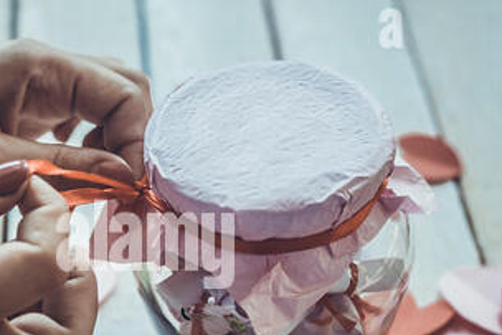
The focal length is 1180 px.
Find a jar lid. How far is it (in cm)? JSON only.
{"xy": [271, 147], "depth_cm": 39.1}
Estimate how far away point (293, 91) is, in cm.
40.7
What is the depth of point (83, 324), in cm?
40.3
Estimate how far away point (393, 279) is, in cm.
44.3
